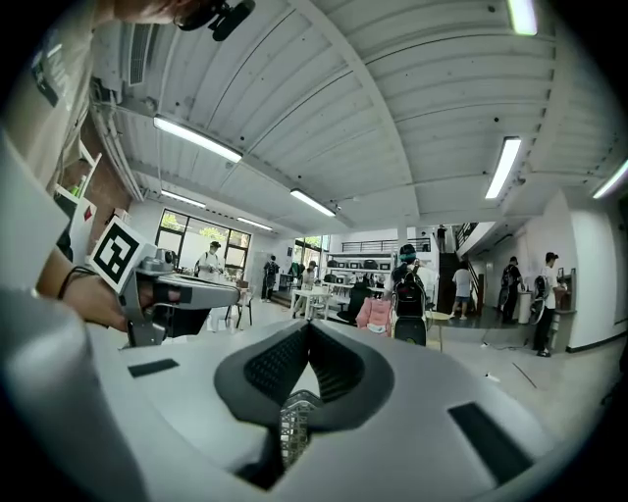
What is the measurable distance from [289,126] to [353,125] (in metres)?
0.766

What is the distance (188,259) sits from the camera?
4.238 metres

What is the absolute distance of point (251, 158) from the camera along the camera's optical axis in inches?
79.89

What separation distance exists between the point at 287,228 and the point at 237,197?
77.54 inches

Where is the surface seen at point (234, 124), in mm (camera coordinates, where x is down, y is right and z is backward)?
(-1597, -1026, -1425)

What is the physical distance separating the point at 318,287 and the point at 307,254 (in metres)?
1.848

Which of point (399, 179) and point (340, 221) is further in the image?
point (340, 221)

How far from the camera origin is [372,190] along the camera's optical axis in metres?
2.599

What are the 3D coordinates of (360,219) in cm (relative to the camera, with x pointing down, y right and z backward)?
(-82.2, 128.3, -397.2)

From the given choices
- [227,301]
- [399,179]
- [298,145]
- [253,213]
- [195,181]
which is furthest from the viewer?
[253,213]

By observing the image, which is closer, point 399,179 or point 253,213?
point 399,179

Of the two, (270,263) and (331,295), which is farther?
(270,263)

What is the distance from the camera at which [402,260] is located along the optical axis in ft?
4.920

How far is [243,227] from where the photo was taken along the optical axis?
5.370 m

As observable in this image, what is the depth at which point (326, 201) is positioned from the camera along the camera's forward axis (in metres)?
3.270

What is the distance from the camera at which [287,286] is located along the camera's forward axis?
5.418m

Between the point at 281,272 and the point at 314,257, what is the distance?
1373 mm

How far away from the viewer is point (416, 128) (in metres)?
1.211

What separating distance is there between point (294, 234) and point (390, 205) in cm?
328.3

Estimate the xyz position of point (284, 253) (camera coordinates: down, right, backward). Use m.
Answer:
(0.183, -1.163, -5.628)

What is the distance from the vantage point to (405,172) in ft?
5.754

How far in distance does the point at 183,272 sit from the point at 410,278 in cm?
559.7

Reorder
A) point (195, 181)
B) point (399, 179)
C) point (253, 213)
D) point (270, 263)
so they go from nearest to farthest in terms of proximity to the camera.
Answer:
point (399, 179)
point (195, 181)
point (253, 213)
point (270, 263)
